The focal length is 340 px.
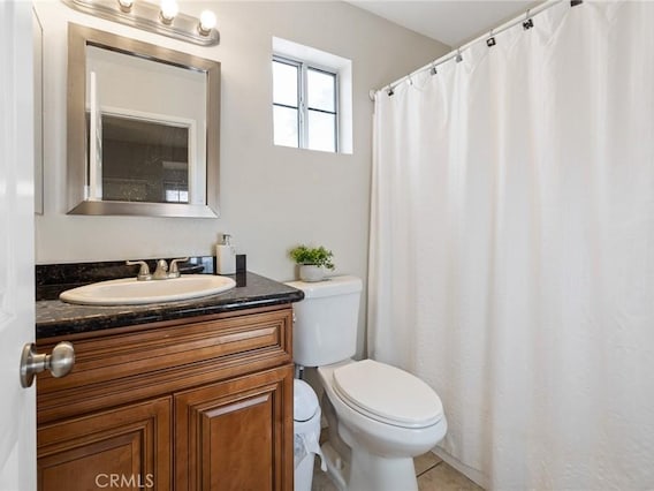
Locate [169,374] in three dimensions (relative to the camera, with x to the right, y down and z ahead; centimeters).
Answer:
(-44, 35, 92)

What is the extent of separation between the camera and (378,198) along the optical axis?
6.55 feet

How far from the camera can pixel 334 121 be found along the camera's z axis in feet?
6.82

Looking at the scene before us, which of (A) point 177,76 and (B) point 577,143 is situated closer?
(B) point 577,143

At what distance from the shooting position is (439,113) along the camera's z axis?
1.70 meters

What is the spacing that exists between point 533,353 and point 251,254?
49.6 inches

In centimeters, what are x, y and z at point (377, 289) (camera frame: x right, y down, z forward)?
(29, 26, 201)

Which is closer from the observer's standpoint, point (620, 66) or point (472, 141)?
point (620, 66)

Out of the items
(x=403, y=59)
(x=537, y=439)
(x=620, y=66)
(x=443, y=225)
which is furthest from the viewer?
(x=403, y=59)

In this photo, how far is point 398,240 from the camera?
1921 millimetres

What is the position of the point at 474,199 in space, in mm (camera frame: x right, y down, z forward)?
(660, -204, 1548)

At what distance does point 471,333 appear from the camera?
1569 millimetres

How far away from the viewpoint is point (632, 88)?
1079mm

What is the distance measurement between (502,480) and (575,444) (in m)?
0.36

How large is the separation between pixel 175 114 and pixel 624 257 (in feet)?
5.67

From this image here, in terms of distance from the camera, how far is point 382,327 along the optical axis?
1.99 meters

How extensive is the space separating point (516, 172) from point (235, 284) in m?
1.19

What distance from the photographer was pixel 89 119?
1.25m

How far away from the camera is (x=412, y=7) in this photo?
1949 mm

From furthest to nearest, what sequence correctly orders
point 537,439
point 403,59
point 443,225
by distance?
point 403,59 > point 443,225 > point 537,439

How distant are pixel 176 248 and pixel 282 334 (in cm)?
66

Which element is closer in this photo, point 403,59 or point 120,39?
point 120,39

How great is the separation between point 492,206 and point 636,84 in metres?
0.57
